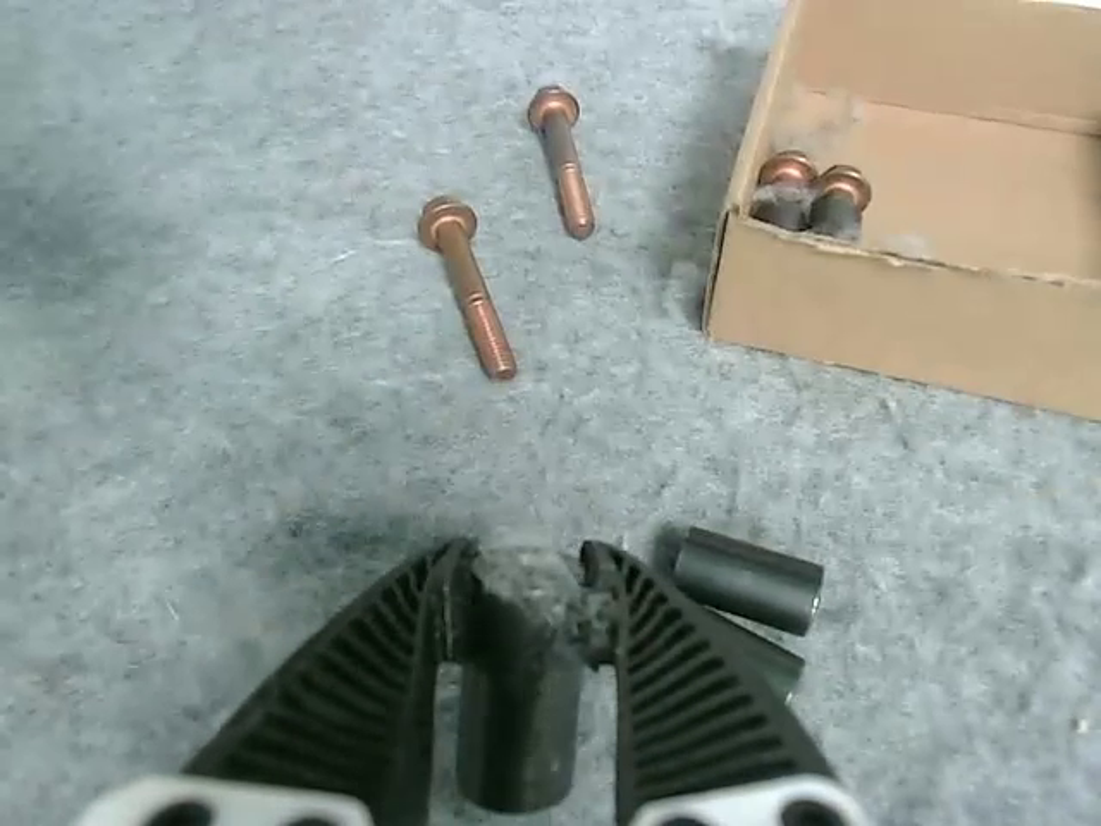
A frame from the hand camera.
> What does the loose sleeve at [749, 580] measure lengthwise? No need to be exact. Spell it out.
four centimetres
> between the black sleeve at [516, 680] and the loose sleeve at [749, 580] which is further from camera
the loose sleeve
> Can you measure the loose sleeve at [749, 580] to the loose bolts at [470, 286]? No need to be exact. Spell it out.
thirteen centimetres
